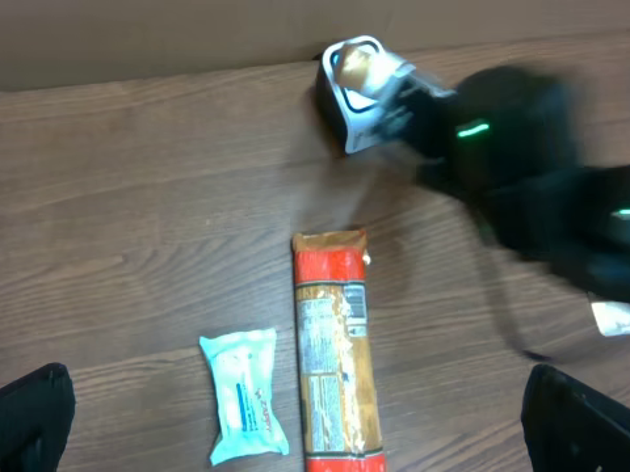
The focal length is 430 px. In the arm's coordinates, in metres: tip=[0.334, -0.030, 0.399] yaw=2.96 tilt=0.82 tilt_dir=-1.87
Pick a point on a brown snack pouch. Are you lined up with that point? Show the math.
Brown snack pouch: at (344, 445)
Going straight down, the gripper lands at: (243, 394)
Gap right in the image ≈ 0.105 m
Gap up in the image ≈ -0.048 m
Image right, in the arm's axes = (cos(yaw), sin(yaw)) = (cos(2.96), sin(2.96)) = (-0.984, 0.181)
Image up, in the arm's axes = (-sin(yaw), cos(yaw)) = (-0.181, -0.984)
Move = gap right · image right + gap up · image up = 0.105 · (-0.984, 0.181) + (-0.048) · (-0.181, -0.984) = (-0.095, 0.066) m
Goal = tip + move = (0.334, -0.030) + (-0.095, 0.066) = (0.239, 0.036) m
Length of the move = √((-0.095)² + 0.066²) = 0.116 m
Lined up (within 0.02 m)? 0.116 ≥ 0.02, so no
